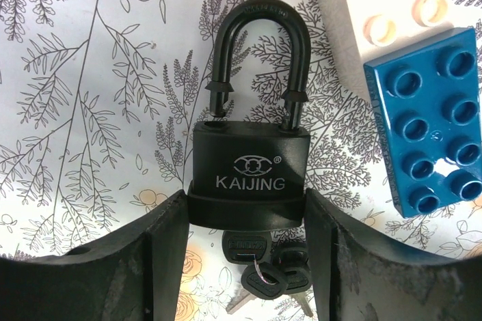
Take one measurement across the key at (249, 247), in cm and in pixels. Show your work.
Actual size ≈ 2.5 cm
Opposite edges: (222, 247), (268, 248)
Size in pixels = √((268 - 222)² + (248 - 247)²) = 46 px
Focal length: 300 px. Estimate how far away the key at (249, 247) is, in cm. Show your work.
Depth = focal length × actual size / size in pixels = 300 × 2.5 / 46 = 16.3 cm
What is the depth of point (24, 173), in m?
0.159
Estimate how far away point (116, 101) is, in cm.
14.3
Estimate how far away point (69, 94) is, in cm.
14.1
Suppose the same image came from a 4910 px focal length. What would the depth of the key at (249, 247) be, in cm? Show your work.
Depth = focal length × actual size / size in pixels = 4910 × 2.5 / 46 = 266.8 cm
